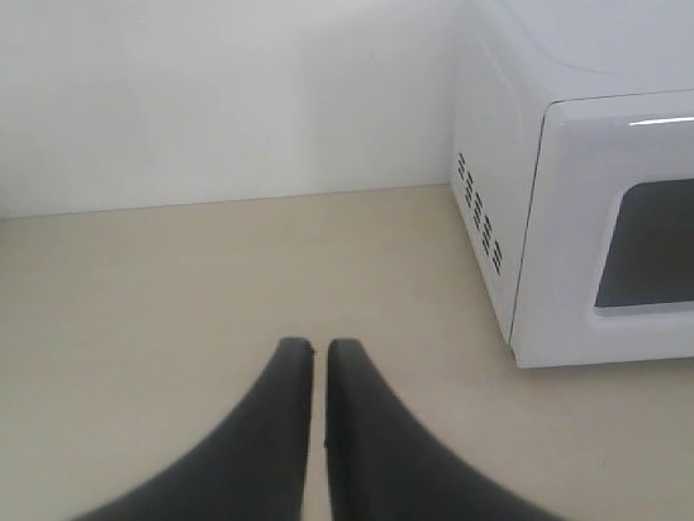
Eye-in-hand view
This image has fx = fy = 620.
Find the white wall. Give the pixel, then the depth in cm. (x=181, y=77), 67.3 cm
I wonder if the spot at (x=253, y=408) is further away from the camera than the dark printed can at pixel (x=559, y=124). This image doesn't seem to have a dark printed can in it.
